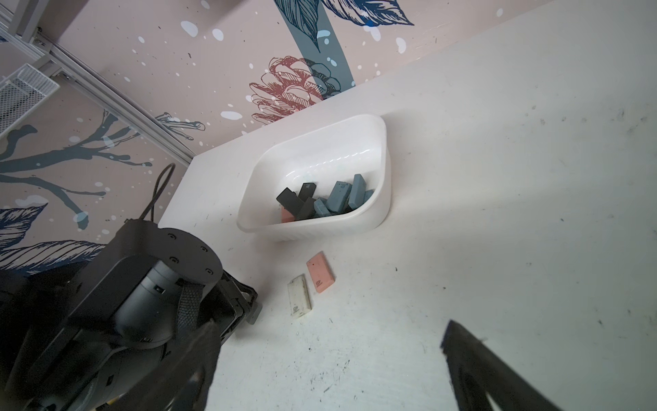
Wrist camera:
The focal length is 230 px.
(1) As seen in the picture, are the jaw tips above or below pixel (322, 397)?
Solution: In the picture, the jaw tips are above pixel (322, 397).
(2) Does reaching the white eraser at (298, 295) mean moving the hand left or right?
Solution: Looks like left.
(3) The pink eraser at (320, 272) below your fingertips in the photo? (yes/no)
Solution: No.
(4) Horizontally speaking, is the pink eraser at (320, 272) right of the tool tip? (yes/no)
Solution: No.
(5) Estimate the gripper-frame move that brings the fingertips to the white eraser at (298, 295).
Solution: You'd move 4.3 cm to the left, 15.0 cm down and 15.9 cm forward.
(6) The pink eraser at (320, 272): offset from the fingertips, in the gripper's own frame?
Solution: In the end effector's frame, the offset from the fingertips to the pink eraser at (320, 272) is 1.4 cm to the left, 12.5 cm down and 17.3 cm forward.
